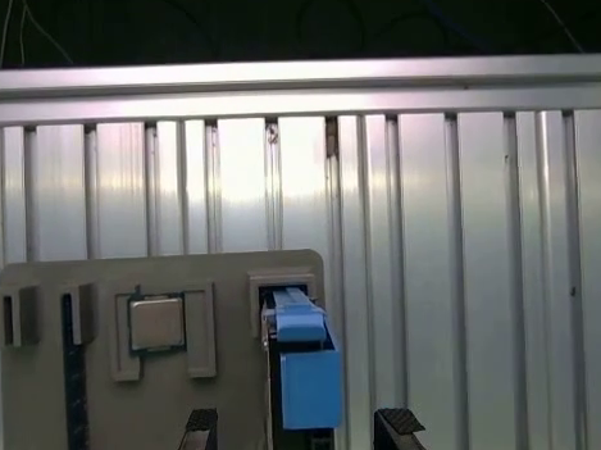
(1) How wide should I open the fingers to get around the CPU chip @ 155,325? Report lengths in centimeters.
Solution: 3.3 cm
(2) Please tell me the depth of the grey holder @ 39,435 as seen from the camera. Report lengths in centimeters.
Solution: 32.3 cm
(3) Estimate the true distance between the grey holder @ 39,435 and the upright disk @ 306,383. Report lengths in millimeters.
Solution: 230 mm
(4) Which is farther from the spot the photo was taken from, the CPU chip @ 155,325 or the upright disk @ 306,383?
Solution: the CPU chip
